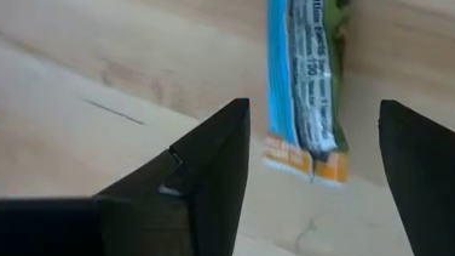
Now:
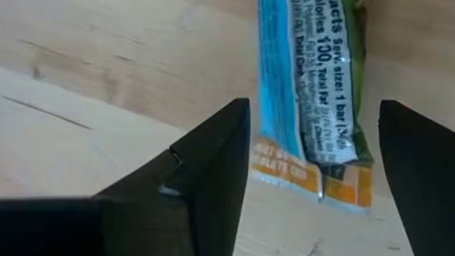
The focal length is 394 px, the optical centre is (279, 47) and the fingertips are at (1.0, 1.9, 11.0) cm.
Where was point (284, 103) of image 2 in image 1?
[284, 105]
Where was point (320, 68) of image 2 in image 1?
[309, 80]
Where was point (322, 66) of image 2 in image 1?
[311, 78]
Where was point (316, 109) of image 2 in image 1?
[307, 109]
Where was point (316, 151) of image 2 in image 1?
[308, 141]
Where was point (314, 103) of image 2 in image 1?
[305, 105]
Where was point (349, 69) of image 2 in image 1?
[329, 81]
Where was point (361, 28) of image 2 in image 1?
[340, 52]
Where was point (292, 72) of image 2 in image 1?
[289, 82]
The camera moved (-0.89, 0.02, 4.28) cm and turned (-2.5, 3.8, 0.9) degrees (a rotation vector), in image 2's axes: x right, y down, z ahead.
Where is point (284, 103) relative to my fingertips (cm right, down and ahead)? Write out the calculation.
In image 1: (284, 105)
Lens distortion: small
Without the rotation = (284, 105) rotated by (2.5, -3.8, -0.9) degrees = (259, 88)
Parallax in x = 259 − 284 = -25 px
Pixels from centre = 259 − 279 = -20 px
Depth = (focal length × move right − pixels from centre × move ahead) / parallax = (394 × (-0.89) − (-20) × 4.28) / (-25) = (-350.66 − (-85.6)) / (-25) = -265.06 / (-25) = 10.6 cm
Right of the camera = (x − centre x) × depth / focal length = (284 − 279) × 10.6 / 394 = 0.1 cm
Down from the camera = (y − centre y) × depth / focal length = (103 − 47) × 10.6 / 394 = 1.5 cm
Offset = (right, down, depth) − fingertips = (0.1, 1.5, 10.6) − (1.0, 1.9, 11.0) = (-0.9, -0.4, -0.4) cm
Between the fingers? yes
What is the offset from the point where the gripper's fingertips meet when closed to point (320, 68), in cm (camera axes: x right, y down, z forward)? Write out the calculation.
In image 1: (309, 80)
Lens distortion: small
Without the rotation = (309, 80) rotated by (2.5, -3.8, -0.9) degrees = (283, 62)
Parallax in x = 283 − 320 = -37 px
Pixels from centre = 283 − 279 = 4 px
Depth = (focal length × move right − pixels from centre × move ahead) / parallax = (394 × (-0.89) − 4 × 4.28) / (-37) = (-350.66 − 17.12) / (-37) = -367.78 / (-37) = 9.9 cm
Right of the camera = (x − centre x) × depth / focal length = (320 − 279) × 9.9 / 394 = 1.0 cm
Down from the camera = (y − centre y) × depth / focal length = (68 − 47) × 9.9 / 394 = 0.5 cm
Offset = (right, down, depth) − fingertips = (1.0, 0.5, 9.9) − (1.0, 1.9, 11.0) = (0.0, -1.4, -1.1) cm
Between the fingers? maybe
